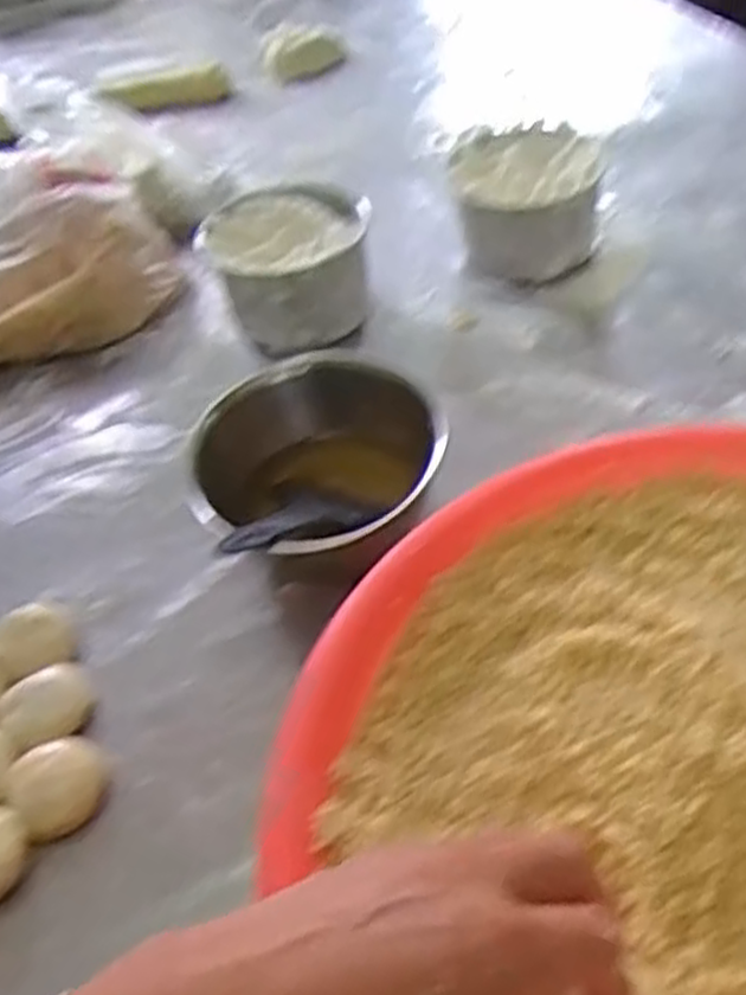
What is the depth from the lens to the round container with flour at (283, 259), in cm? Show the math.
Edges: (194, 247), (365, 247)
Real size across the view ~ 15.4 cm
Size in pixels = 365 - 194 = 171 px
Focal length ~ 900 px
Depth = focal length * real size / size in pixels = 900 * 15.4 / 171 = 81.1 cm
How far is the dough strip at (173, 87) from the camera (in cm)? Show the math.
Edges: (100, 96), (230, 78)
Real size across the view ~ 15.1 cm
Size in pixels = sqrt((230 - 100)**2 + (96 - 78)**2) = 131 px
Depth = focal length * real size / size in pixels = 900 * 15.1 / 131 = 103.7 cm
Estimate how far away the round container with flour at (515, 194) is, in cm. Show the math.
Edges: (533, 124), (533, 285)
Real size across the view ~ 15.5 cm
Size in pixels = 285 - 124 = 161 px
Depth = focal length * real size / size in pixels = 900 * 15.5 / 161 = 86.6 cm
